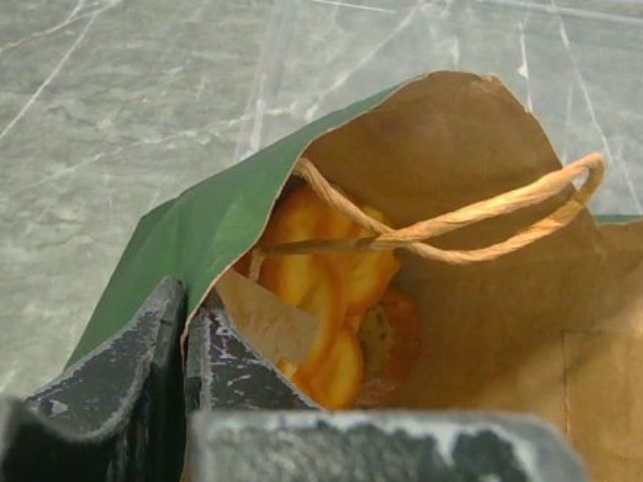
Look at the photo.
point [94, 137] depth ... 48.9 cm
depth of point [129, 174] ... 48.0 cm
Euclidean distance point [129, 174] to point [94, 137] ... 4.6 cm
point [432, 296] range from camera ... 28.0 cm
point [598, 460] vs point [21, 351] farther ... point [21, 351]
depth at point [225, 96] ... 52.0 cm
